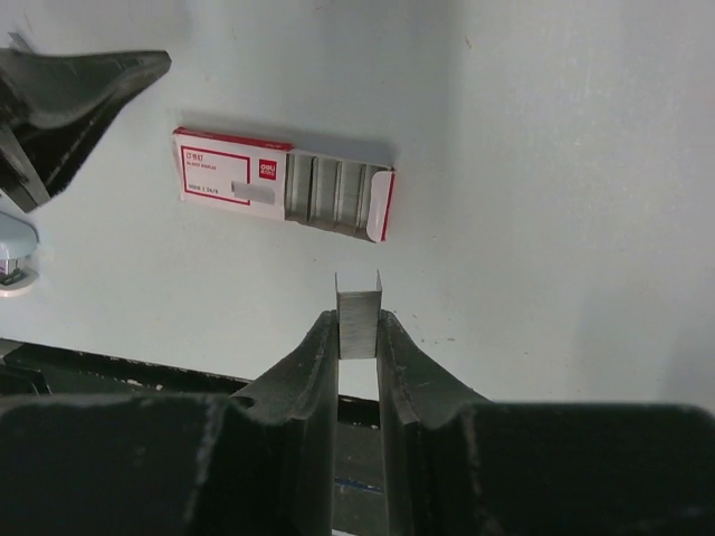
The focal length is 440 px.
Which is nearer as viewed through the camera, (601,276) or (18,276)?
(601,276)

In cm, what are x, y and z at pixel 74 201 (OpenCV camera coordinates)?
(-19.7, -4.8, 29.6)

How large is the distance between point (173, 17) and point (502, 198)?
0.187 m

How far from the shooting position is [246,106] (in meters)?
0.226

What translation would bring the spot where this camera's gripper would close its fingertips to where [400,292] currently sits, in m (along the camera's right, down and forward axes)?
(0.023, -0.005, 0.099)

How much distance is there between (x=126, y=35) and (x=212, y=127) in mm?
65

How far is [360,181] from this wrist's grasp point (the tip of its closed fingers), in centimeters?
9.3

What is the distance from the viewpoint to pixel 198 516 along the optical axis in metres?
0.030

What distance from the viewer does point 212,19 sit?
0.695 ft

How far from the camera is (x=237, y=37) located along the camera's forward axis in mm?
212

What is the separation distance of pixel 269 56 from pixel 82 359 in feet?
1.039

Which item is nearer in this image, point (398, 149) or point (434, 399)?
point (434, 399)

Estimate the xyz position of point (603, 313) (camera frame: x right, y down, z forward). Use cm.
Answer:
(12.1, 2.1, 21.8)

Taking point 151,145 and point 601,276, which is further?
point 151,145

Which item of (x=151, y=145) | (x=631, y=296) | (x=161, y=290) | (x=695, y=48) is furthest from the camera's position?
(x=161, y=290)

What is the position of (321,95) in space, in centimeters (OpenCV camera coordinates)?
(-2.0, -8.6, 21.2)

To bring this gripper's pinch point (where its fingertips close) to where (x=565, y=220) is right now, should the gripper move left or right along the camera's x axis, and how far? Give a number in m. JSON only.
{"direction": "right", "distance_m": 0.096}

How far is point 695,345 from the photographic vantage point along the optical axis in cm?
21.1

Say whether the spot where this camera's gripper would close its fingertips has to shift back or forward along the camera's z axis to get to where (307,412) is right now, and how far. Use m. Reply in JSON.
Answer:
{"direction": "back", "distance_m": 0.083}

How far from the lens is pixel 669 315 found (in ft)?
0.683

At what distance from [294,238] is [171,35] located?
0.400 ft

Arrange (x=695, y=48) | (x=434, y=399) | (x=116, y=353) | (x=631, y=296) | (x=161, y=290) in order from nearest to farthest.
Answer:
(x=434, y=399) → (x=695, y=48) → (x=631, y=296) → (x=161, y=290) → (x=116, y=353)

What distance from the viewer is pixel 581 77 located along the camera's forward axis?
6.97 inches

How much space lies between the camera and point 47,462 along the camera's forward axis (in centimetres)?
3.1

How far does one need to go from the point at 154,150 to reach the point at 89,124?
0.099 metres

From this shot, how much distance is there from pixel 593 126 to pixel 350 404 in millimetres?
223

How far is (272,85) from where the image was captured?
0.712 ft
